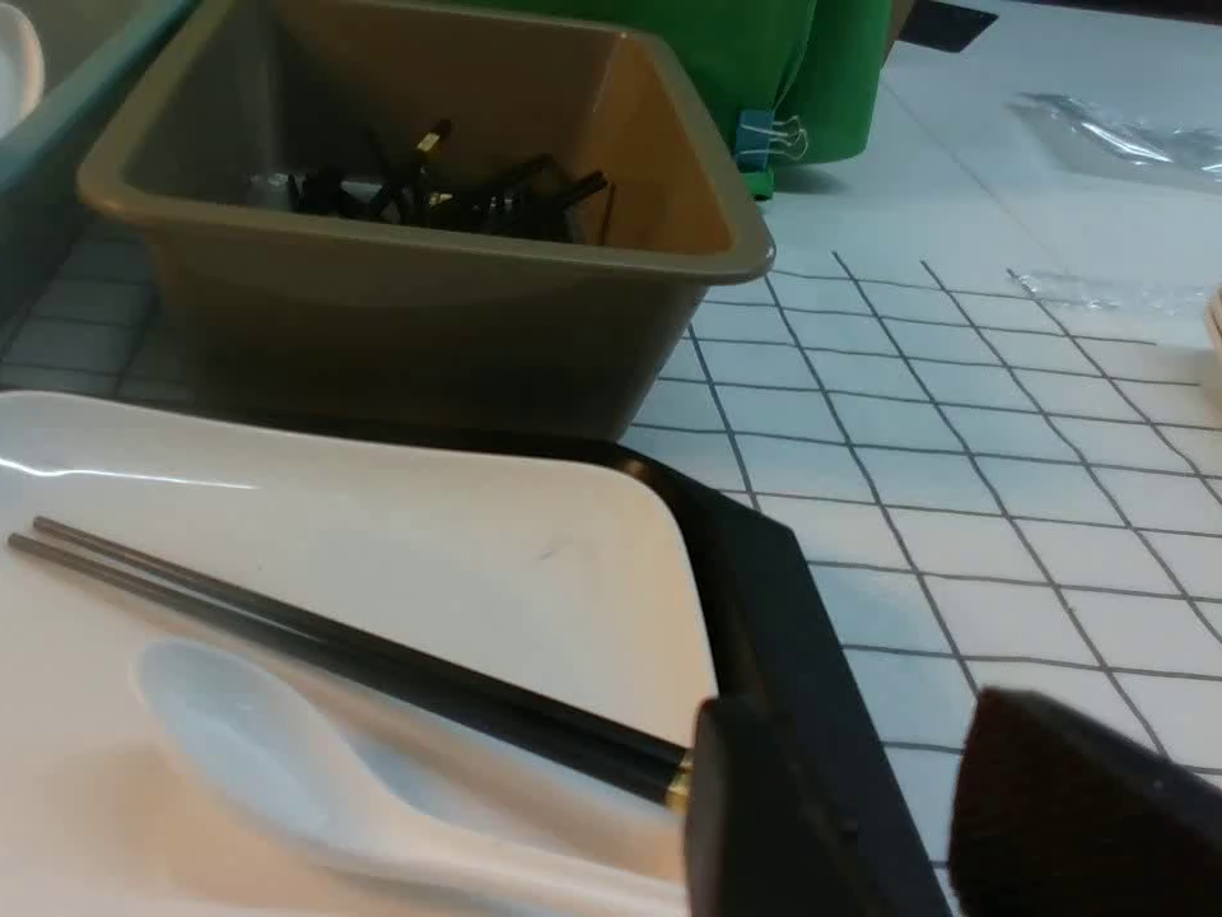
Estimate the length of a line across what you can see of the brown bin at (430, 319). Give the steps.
Actual size ≈ 22.3 cm
Opposite edges: (80, 187), (771, 240)
Apparent size = √((771 − 80)² + (240 − 187)²) = 693 px
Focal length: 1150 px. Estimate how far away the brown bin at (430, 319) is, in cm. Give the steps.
Depth = focal length × actual size / apparent size = 1150 × 22.3 / 693 = 37.0 cm
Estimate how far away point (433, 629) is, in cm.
32.9
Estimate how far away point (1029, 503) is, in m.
0.427
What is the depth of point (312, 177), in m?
0.590
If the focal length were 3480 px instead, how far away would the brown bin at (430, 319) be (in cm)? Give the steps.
Depth = focal length × actual size / apparent size = 3480 × 22.3 / 693 = 112.0 cm
